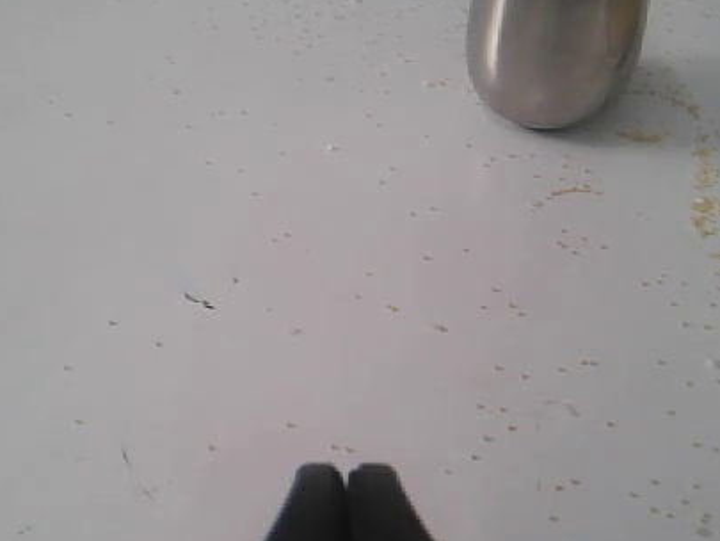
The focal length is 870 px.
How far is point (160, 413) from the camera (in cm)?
29.0
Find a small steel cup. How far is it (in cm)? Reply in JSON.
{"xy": [557, 15], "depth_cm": 34.4}
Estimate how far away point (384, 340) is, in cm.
31.0
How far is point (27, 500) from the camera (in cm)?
26.8
